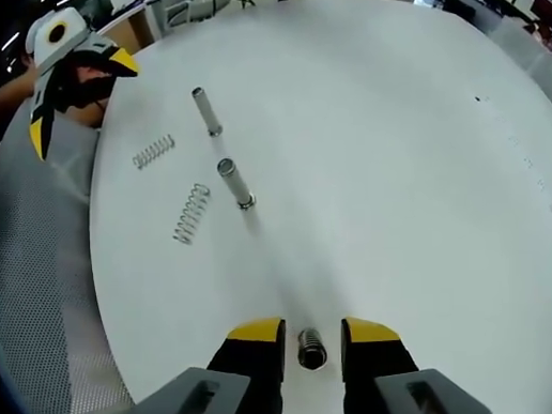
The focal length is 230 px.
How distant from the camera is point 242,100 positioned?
0.809 feet

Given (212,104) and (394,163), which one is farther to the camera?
(212,104)

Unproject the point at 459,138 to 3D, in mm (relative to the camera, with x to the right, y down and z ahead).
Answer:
(218, -90, 200)

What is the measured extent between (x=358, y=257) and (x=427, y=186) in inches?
3.95

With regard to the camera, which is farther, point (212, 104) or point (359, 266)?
point (212, 104)

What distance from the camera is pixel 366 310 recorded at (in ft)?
0.48

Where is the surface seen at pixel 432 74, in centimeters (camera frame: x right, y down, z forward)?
(23.8, -22.1, 25.2)

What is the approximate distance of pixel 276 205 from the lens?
7.44 inches

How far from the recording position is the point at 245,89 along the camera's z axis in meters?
0.26

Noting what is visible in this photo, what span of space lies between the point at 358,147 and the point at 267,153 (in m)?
0.09

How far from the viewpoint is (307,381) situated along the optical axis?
0.13 metres

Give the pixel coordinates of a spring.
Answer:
(312, 350)

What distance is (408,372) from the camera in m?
0.05

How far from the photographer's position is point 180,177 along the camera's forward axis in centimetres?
21.4

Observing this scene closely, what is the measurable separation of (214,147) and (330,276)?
166mm

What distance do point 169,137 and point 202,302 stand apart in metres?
0.18

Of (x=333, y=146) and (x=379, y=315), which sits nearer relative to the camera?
(x=379, y=315)

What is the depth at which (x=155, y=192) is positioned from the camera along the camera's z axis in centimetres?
21.1
